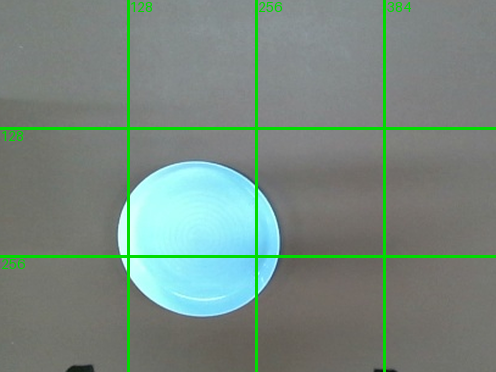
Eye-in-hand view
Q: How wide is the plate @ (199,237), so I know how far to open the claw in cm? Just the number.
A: 18.8
